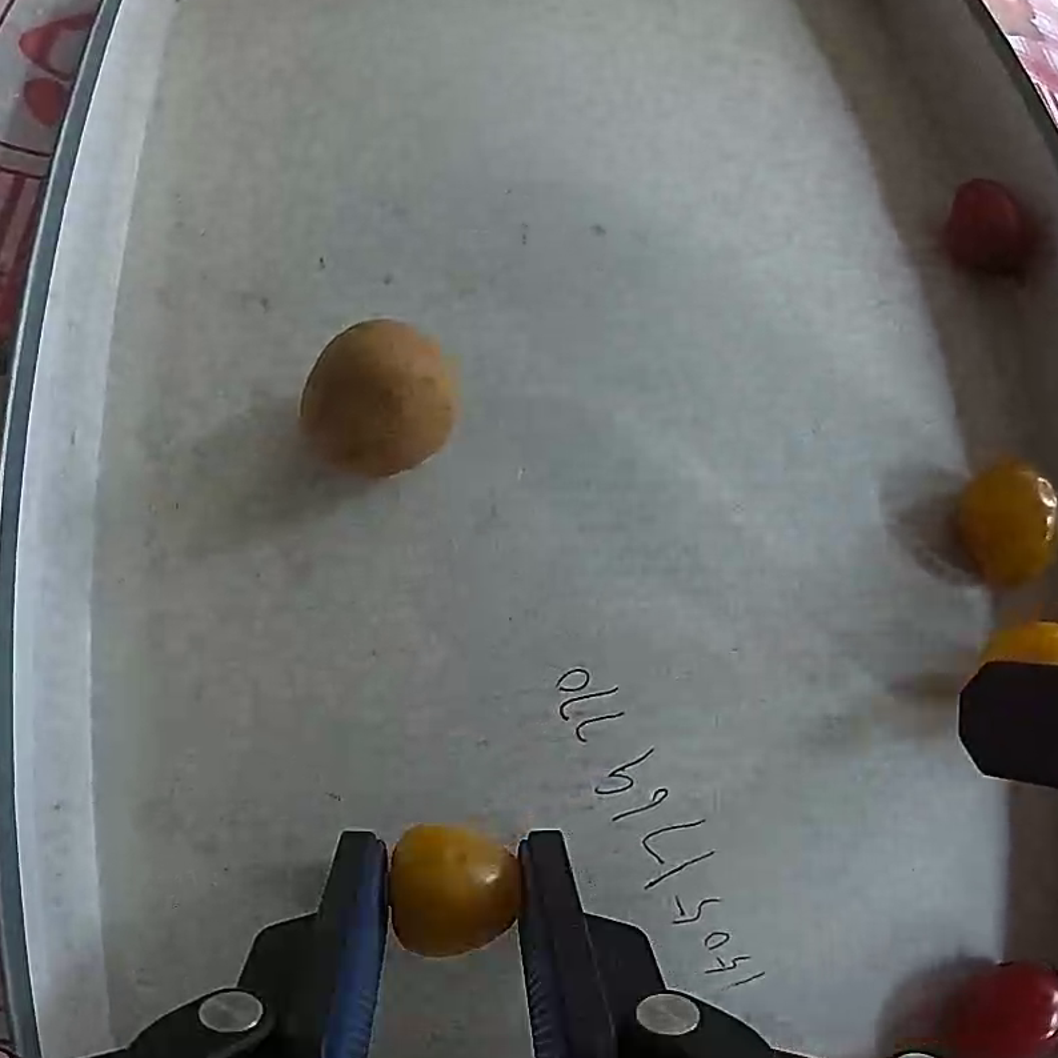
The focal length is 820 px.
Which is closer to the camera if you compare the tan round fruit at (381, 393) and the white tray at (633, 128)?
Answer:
The closer one is the tan round fruit.
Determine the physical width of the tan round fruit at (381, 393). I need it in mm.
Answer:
That'd be about 24 millimetres.
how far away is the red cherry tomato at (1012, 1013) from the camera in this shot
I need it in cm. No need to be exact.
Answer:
That's 12 centimetres.
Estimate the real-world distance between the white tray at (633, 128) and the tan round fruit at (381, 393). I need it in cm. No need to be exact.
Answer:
Roughly 10 centimetres in a straight line.
